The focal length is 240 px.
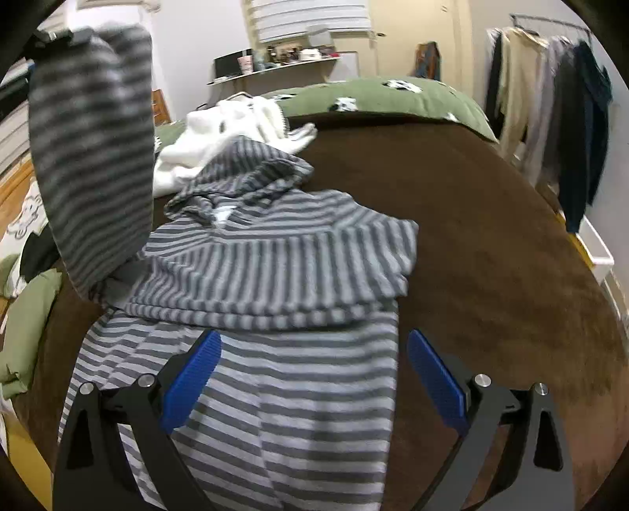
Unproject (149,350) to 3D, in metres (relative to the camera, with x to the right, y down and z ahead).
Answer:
(-0.190, 0.102, 0.222)

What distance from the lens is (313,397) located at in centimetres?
18.3

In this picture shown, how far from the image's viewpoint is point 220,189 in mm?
447

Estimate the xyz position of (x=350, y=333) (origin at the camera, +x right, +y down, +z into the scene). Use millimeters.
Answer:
(36, 67, 222)

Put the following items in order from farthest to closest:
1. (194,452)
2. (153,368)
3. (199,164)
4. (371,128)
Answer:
(371,128), (199,164), (153,368), (194,452)

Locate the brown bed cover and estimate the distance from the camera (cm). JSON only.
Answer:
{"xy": [491, 254], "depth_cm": 25.8}

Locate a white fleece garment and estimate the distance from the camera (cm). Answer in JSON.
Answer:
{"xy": [236, 130], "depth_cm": 52.6}

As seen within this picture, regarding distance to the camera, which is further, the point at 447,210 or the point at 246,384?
the point at 447,210

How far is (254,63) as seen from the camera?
1.385 metres

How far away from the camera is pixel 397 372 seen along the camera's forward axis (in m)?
0.188

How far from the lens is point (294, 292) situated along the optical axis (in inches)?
10.53

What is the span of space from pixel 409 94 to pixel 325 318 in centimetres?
74.9

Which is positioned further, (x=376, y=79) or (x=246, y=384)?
(x=376, y=79)

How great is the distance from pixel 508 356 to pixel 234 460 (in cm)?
26.7

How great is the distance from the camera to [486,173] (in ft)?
1.283

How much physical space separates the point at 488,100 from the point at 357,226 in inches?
48.83

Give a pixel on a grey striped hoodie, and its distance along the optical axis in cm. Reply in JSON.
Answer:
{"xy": [276, 275], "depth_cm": 28.8}

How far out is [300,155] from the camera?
55.7 centimetres

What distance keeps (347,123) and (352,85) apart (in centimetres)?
17.0

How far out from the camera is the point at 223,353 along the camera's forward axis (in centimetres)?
21.6
